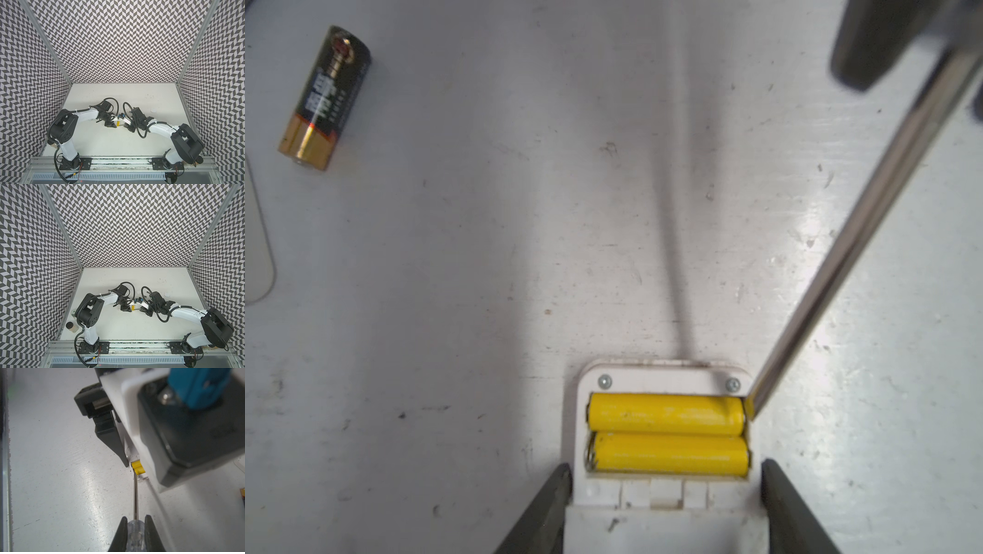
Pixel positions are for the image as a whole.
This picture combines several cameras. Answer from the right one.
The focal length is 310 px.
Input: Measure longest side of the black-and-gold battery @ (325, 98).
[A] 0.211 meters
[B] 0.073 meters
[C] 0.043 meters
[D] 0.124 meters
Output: C
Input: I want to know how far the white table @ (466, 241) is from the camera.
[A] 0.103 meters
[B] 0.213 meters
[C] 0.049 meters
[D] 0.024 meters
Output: A
